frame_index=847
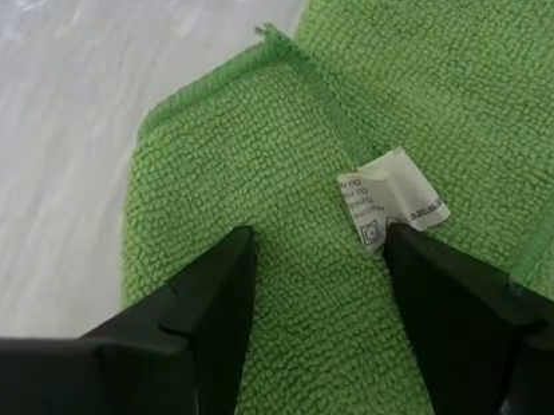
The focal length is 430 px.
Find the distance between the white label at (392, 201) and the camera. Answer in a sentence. From where the picture was taken, the white label at (392, 201) is about 4.3 in away.
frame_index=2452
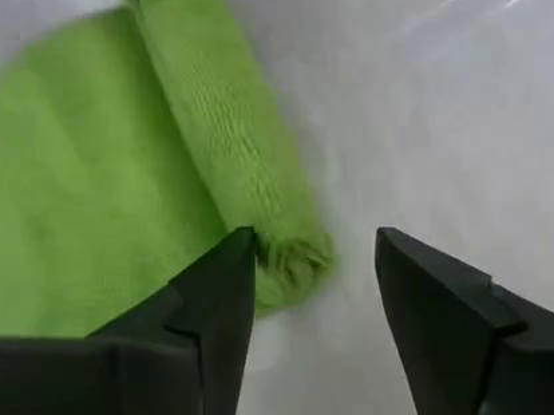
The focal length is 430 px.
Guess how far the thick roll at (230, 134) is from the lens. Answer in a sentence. The range from the camera to the thick roll at (230, 134) is 5.3 in.
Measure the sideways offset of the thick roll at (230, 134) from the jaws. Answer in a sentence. With respect to the gripper tips, the lateral displacement of the thick roll at (230, 134) is 1.0 in left.
